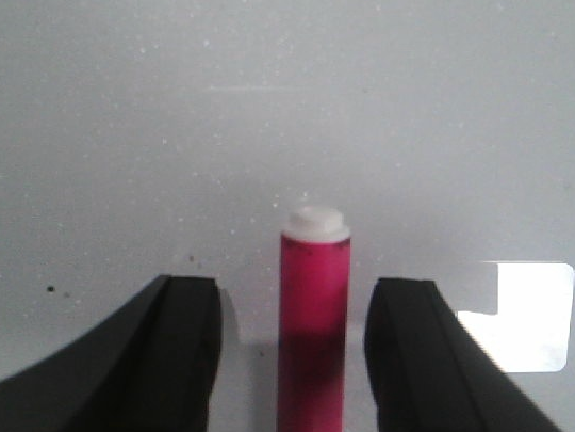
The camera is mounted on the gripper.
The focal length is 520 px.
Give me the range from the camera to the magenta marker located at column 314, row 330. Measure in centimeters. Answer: It's about 11.9 cm away.
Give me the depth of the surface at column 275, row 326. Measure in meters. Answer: It's roughly 0.131 m from the lens.
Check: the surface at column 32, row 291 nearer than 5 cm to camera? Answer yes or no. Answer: no
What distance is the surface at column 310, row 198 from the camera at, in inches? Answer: Roughly 4.9 in.
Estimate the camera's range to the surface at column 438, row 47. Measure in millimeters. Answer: Roughly 119 mm from the viewpoint.
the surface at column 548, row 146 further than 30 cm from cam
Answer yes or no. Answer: no
